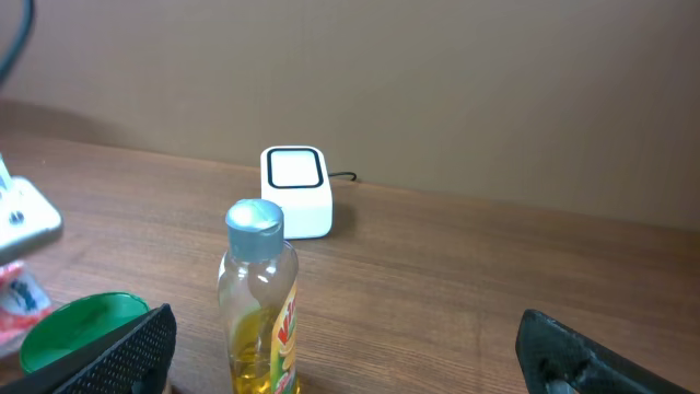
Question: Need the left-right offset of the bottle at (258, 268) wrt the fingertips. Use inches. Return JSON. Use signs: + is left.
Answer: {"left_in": 1.9}

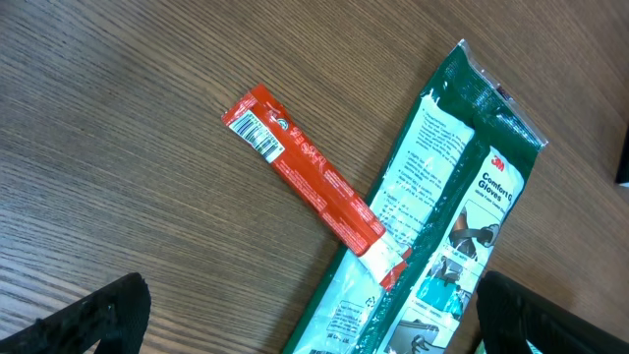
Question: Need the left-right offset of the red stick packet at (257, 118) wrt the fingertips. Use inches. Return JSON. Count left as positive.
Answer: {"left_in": 1.4}

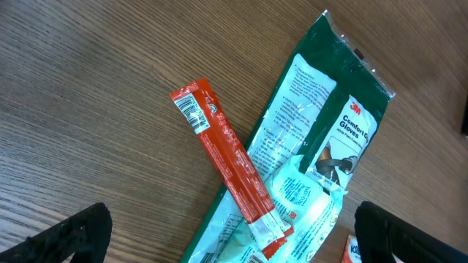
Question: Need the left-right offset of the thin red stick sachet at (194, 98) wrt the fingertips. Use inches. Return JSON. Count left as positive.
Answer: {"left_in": 1.3}

